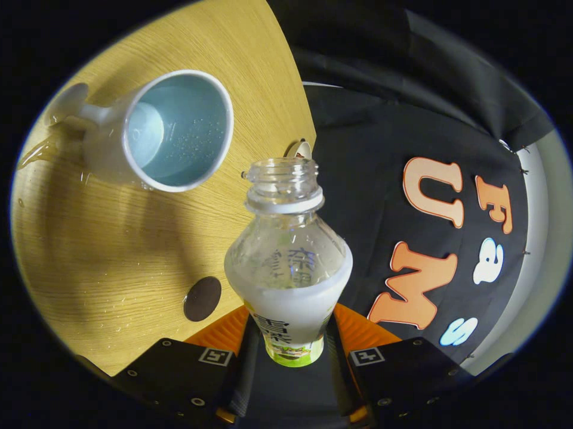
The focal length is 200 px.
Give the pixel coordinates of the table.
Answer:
[86,256]

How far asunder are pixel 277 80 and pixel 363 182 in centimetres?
50.5

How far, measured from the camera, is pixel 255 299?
0.08m

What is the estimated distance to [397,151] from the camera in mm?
681

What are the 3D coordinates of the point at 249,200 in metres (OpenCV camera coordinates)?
(-0.016, -0.007, 0.080)

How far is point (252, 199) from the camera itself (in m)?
0.08

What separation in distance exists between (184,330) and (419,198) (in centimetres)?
82.7

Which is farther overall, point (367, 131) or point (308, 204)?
point (367, 131)

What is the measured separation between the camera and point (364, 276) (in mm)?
583

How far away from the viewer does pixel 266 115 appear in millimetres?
362

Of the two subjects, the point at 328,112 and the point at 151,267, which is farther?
the point at 328,112

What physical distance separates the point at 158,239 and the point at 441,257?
803 millimetres

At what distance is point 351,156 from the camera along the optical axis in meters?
0.72

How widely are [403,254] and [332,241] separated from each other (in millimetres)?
625

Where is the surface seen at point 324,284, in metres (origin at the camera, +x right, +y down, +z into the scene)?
(0.016, 0.034, 0.076)

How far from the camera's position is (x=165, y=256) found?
0.22 meters

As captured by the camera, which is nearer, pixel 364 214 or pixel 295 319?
pixel 295 319

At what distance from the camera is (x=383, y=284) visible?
1.830ft
